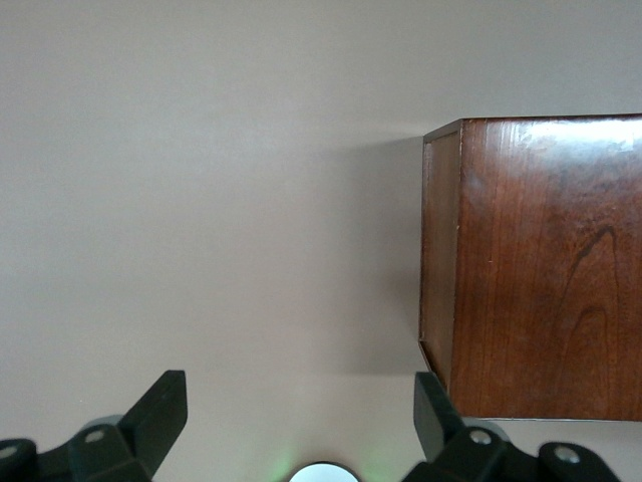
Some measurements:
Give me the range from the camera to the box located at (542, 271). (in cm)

42.1

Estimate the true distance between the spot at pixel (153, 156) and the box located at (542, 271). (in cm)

59.1

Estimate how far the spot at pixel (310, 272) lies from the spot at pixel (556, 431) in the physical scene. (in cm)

52.1

